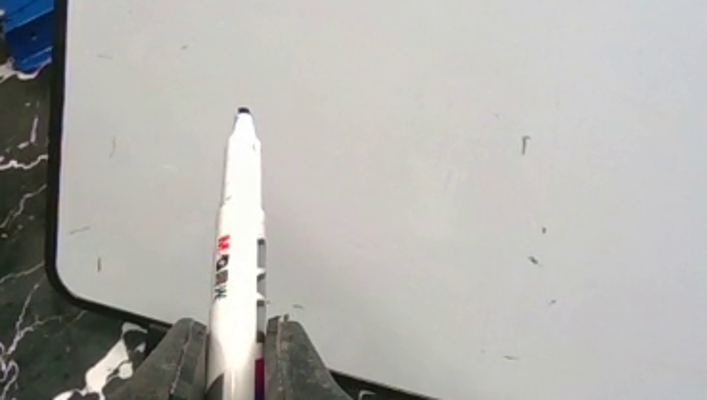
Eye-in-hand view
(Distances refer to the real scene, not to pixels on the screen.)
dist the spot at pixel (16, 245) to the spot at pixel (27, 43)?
The distance is about 12.6 centimetres.
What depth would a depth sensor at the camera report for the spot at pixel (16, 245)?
About 41.4 centimetres from the camera.
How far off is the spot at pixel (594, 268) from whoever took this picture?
About 32.8 centimetres.
